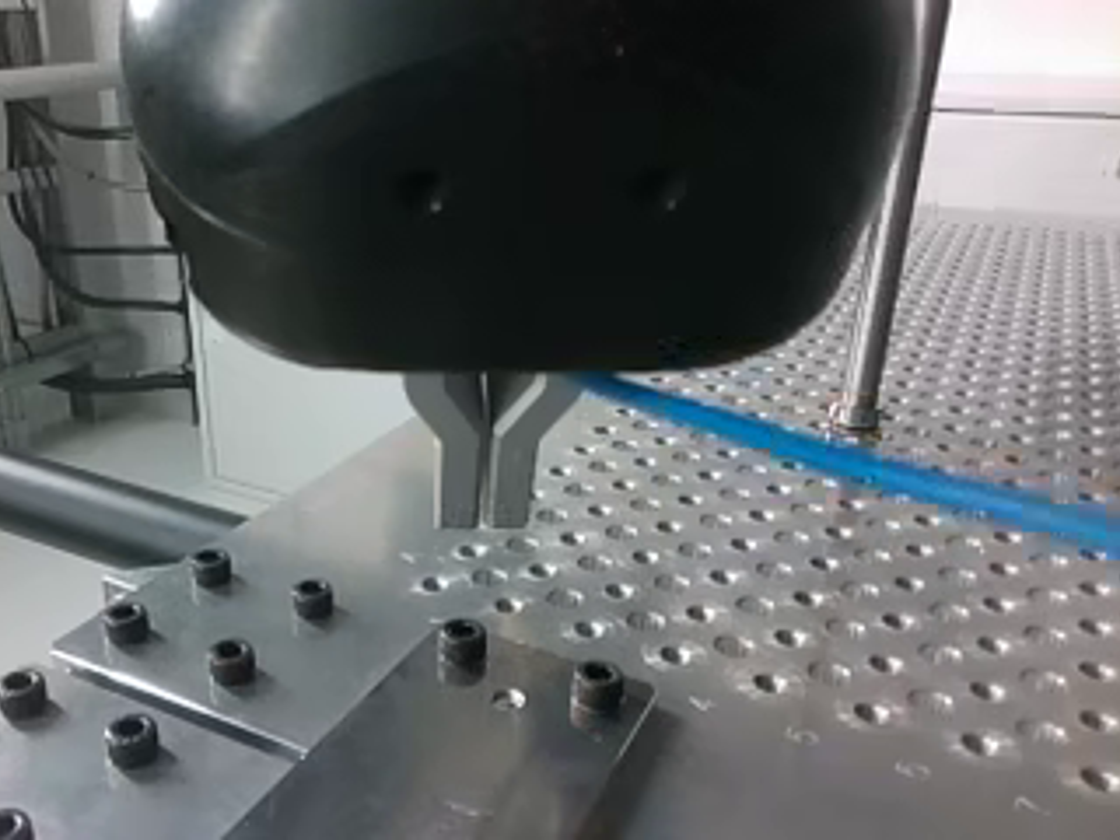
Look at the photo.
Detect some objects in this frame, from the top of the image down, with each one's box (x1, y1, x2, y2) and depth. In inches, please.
metal post: [833, 0, 952, 430]; 13.2 in
black socket head screw: [192, 550, 231, 588]; 10.2 in
black socket head screw: [290, 581, 332, 623]; 9.6 in
black socket head screw: [102, 602, 150, 648]; 9.3 in
black socket head screw: [438, 620, 486, 668]; 8.6 in
metal plate: [231, 634, 654, 840]; 7.7 in
black socket head screw: [206, 640, 256, 686]; 8.7 in
black socket head screw: [570, 662, 626, 714]; 8.1 in
black socket head screw: [105, 714, 158, 770]; 7.7 in

